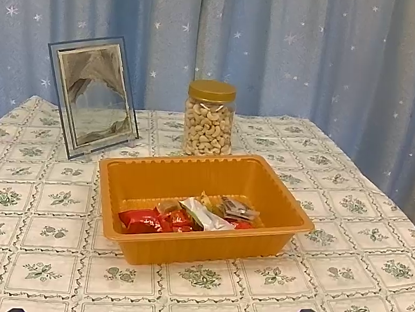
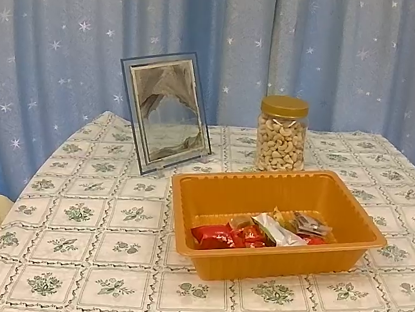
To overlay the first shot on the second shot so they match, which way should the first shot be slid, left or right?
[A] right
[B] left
[A]
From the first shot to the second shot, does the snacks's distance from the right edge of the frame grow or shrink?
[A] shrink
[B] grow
[A]
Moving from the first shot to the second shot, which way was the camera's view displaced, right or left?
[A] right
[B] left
[B]
